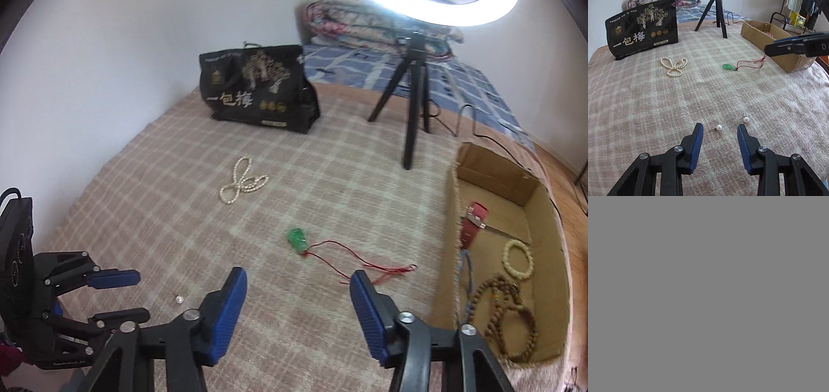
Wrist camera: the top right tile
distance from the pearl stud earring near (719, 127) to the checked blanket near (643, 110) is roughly 130 mm
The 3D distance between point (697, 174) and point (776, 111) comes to 164 mm.
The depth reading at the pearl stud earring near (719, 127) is 162 mm.
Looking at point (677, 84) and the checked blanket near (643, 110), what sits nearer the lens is the checked blanket near (643, 110).
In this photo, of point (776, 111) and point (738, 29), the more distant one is point (738, 29).
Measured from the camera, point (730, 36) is 379 mm away.
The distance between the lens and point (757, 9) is 1492 mm.
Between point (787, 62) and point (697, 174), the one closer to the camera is point (697, 174).
